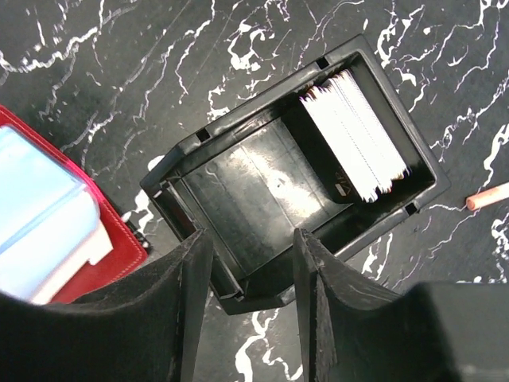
Prompt: Which half of a non-mirrored copy of this photo contains the red wallet, right or left?
Response: left

Prompt: If the red wallet were dragged vertically to the bottom of the photo, would the bottom-left quarter contain it?
Response: yes

